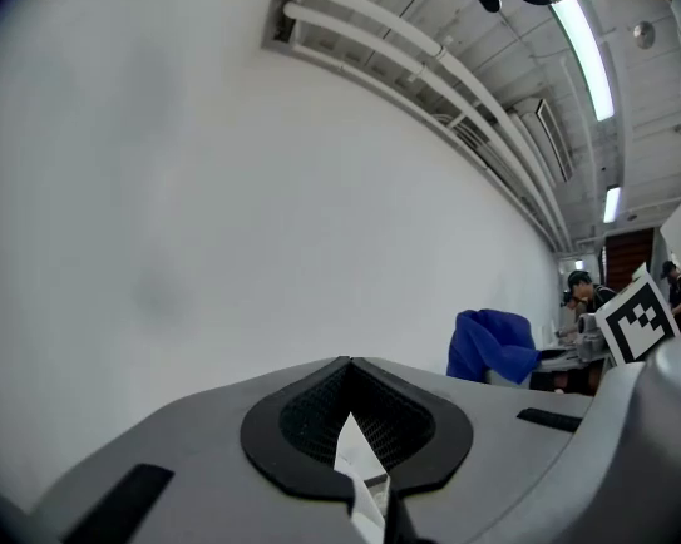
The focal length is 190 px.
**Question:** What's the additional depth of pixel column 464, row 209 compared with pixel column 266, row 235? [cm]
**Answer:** Roughly 60.1 cm

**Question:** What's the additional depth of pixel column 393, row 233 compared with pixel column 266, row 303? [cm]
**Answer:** Roughly 27.5 cm

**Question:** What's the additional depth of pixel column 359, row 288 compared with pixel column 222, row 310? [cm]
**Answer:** Roughly 23.3 cm

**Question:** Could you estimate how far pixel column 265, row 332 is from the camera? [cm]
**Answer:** Roughly 66.0 cm

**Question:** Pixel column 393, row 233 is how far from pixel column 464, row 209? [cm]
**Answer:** Roughly 83.1 cm

